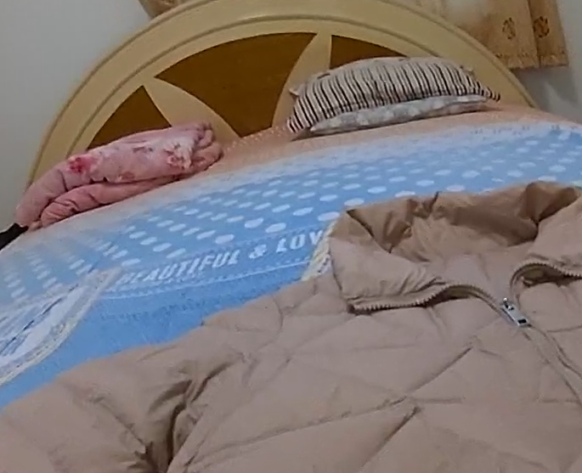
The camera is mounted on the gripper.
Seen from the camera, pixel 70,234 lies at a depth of 108.8 cm.
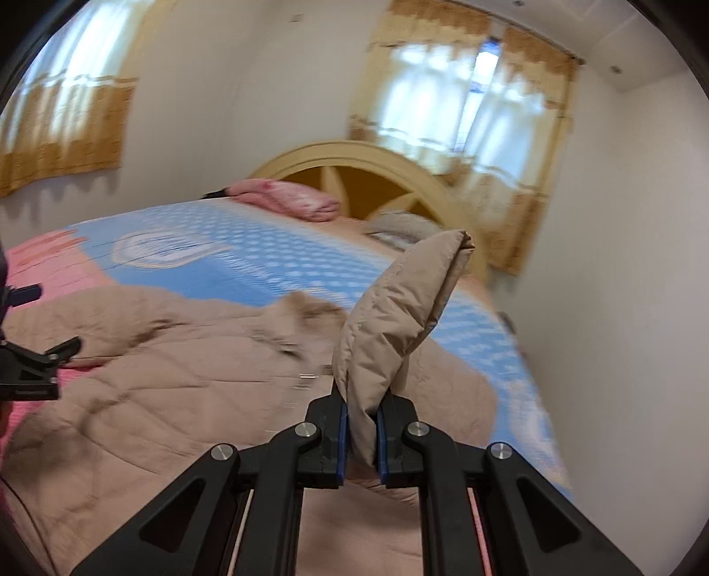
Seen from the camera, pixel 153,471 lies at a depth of 15.9 cm.
